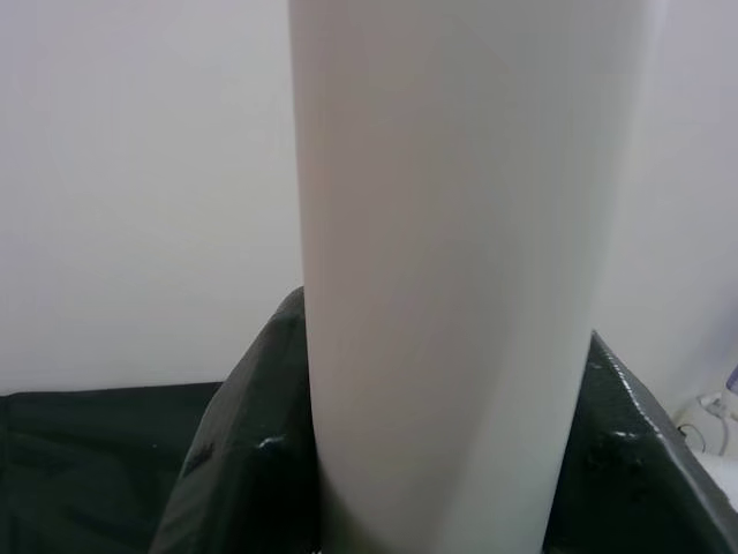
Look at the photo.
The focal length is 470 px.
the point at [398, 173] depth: 5.7 cm
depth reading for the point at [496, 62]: 5.2 cm
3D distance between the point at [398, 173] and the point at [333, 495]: 4.2 cm
